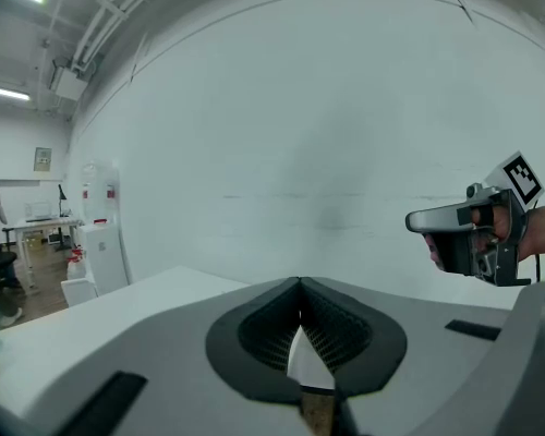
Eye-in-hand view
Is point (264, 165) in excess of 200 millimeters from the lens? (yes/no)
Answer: Yes.
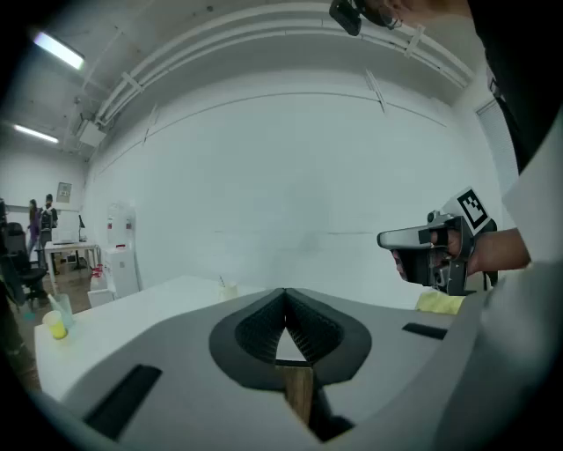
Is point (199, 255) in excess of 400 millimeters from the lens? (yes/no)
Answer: Yes.
